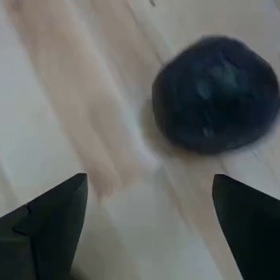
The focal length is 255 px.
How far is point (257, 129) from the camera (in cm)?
11.9
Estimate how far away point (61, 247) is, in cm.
7.7
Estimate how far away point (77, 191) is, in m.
0.09
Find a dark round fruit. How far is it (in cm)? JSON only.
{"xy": [217, 92], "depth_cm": 10.9}
